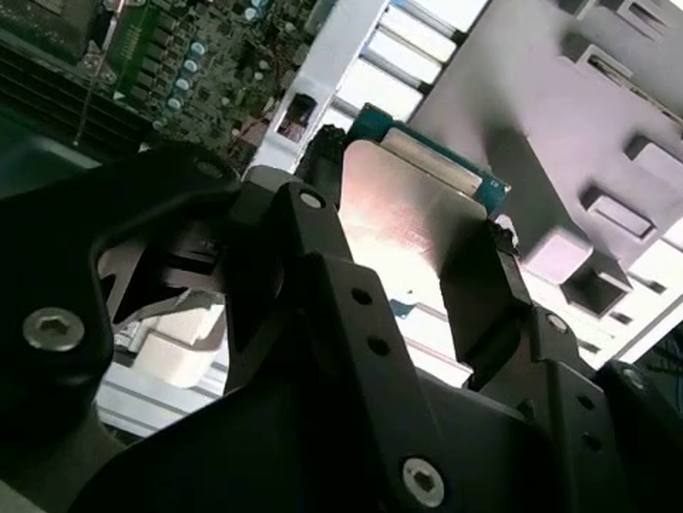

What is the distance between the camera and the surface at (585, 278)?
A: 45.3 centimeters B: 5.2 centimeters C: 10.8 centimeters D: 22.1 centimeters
A

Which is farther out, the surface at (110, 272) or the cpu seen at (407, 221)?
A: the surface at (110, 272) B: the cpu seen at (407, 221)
B

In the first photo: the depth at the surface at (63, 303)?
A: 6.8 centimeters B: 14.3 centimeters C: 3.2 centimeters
A

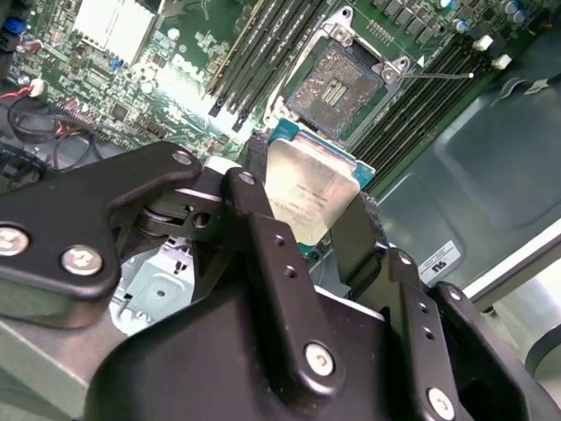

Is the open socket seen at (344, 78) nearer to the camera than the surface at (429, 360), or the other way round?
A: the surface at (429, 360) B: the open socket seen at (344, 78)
A

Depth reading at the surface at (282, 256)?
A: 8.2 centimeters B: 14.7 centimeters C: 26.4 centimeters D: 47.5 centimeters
A

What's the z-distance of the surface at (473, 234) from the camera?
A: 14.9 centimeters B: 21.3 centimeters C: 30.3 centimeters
B

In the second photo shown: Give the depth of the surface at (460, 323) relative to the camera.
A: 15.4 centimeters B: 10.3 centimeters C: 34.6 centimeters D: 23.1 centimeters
B

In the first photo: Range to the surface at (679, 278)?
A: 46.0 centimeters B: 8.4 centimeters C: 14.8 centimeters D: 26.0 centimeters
A

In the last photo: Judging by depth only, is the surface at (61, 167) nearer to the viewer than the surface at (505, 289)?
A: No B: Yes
A

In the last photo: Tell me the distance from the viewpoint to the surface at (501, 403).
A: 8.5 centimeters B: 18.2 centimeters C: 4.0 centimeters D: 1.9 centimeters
A

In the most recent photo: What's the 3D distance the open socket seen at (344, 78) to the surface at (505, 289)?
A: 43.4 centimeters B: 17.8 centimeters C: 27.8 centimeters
B

